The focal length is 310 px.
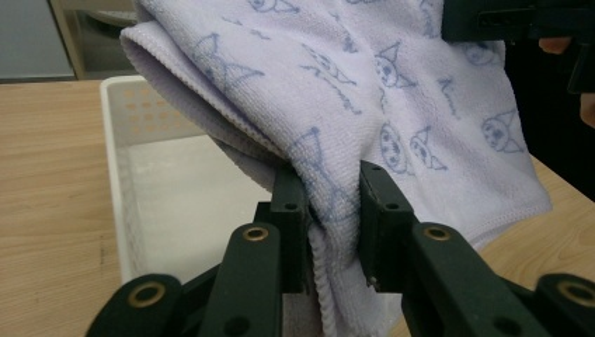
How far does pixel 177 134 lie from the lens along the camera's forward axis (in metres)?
0.373

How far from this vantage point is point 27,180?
301mm

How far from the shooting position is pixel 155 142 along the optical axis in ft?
1.196

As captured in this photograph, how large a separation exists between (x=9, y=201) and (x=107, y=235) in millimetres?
99

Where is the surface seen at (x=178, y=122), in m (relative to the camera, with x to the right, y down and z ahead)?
(-0.142, -0.055, 0.364)

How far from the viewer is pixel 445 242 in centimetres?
6.7

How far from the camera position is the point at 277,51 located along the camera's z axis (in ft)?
0.335

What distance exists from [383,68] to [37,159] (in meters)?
0.361

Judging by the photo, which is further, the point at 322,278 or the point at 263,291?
the point at 322,278

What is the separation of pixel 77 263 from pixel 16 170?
0.444 ft

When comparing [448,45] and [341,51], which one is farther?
[448,45]

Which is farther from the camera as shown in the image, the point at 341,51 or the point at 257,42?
the point at 341,51

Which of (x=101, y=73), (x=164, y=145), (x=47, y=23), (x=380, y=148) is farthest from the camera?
(x=101, y=73)

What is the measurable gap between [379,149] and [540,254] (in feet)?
1.229

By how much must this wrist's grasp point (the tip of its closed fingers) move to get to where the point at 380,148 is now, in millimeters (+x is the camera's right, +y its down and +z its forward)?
(23, -16, 7)

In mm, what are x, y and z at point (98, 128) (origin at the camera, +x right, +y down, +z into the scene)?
(-242, -49, 369)

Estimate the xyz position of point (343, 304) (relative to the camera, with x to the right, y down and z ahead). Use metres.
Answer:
(0.014, 0.040, 0.091)

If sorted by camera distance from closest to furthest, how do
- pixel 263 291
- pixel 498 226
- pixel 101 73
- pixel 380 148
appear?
pixel 263 291 → pixel 380 148 → pixel 498 226 → pixel 101 73

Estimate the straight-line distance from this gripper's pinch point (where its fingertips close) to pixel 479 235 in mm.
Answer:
91

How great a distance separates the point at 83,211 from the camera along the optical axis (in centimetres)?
28.9

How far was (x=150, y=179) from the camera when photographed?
329 millimetres

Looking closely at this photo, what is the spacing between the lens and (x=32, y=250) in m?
0.256

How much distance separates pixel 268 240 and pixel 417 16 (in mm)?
157

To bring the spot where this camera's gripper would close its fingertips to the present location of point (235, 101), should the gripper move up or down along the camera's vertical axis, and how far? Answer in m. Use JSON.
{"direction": "up", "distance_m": 0.027}

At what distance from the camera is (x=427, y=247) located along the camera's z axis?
66 mm

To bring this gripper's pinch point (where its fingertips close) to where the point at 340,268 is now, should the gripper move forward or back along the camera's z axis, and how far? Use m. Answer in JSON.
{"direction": "back", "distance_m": 0.024}

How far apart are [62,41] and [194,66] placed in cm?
138.3
